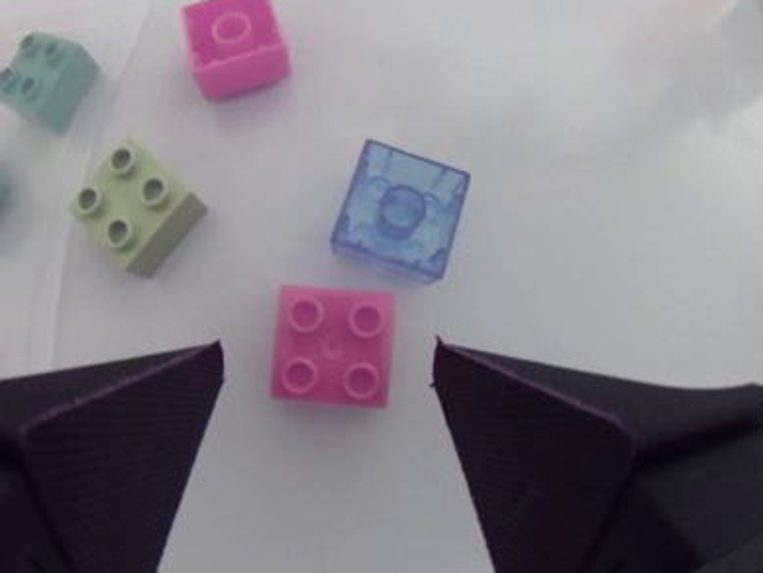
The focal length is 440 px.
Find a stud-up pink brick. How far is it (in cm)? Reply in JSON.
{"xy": [334, 322], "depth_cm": 11.5}
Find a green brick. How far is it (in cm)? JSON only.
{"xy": [138, 210], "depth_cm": 12.3}
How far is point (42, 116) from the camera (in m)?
0.132
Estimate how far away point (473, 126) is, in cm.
14.7
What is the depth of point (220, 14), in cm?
13.7
